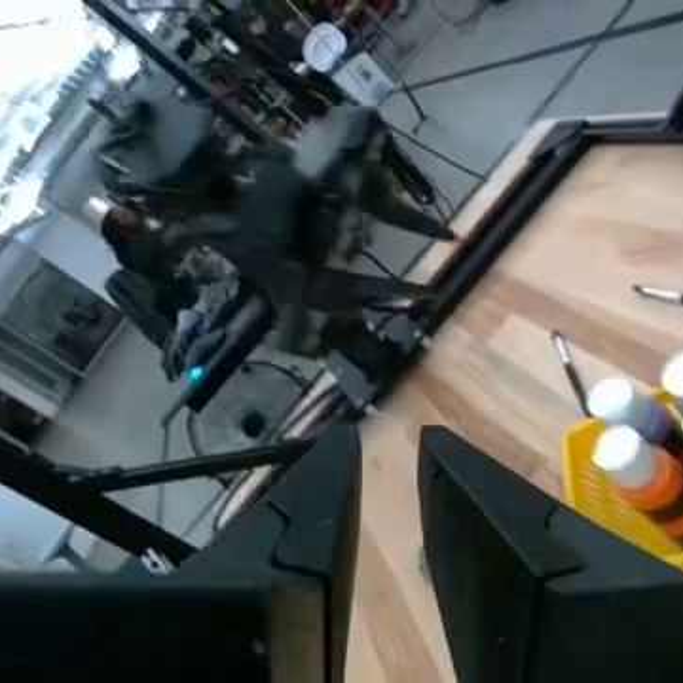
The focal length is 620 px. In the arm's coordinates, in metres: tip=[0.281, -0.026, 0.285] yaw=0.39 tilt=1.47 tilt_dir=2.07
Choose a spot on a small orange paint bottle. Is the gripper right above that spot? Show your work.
Small orange paint bottle: pixel (649, 480)
Spot straight below the gripper: right of the image
Offset right in the image: about -0.004 m
Offset up in the image: about 0.153 m
Image right, in the arm's axes = (cos(yaw), sin(yaw)) = (cos(0.39), sin(0.39)) = (0.925, 0.380)
Image up, in the arm's axes = (-sin(yaw), cos(yaw)) = (-0.380, 0.925)
Move = offset right * image right + offset up * image up = -0.004 * (0.925, 0.380) + 0.153 * (-0.380, 0.925) = (-0.062, 0.140) m
Goal = tip + move = (0.281, -0.026) + (-0.062, 0.140) = (0.219, 0.114) m
Distance to move = sqrt((-0.062)^2 + 0.140^2) = 0.153 m
Lined up (within 0.02 m)? 0.153 >= 0.02, so no
